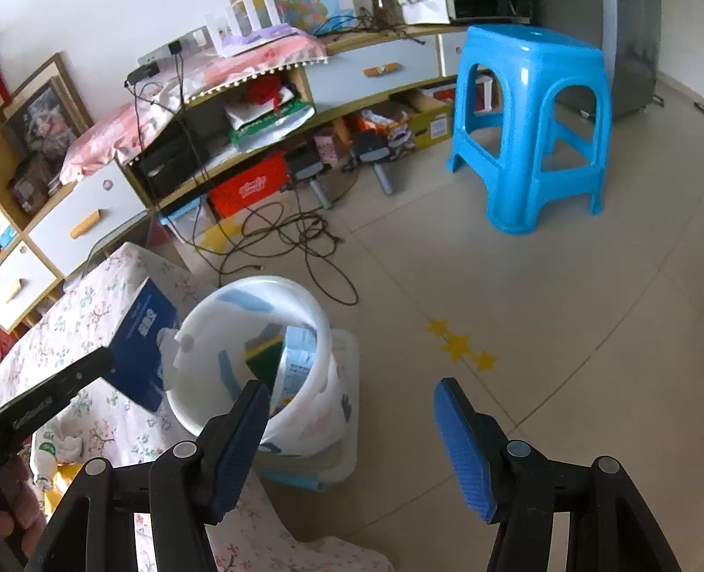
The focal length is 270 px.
Which is nearer to us in this shot, the spot at (x=429, y=238) or the spot at (x=357, y=334)?
=> the spot at (x=357, y=334)
Find the real distance, not the image one, between the spot at (x=410, y=415) and the spot at (x=428, y=254).
=> 353 mm
please estimate depth for the spot at (x=410, y=415)
=> 491 mm
How far is the spot at (x=428, y=254) from me, looking through this camera?
=> 675 mm
How far off is the spot at (x=199, y=180) from whoever took this picture?
=> 725 mm
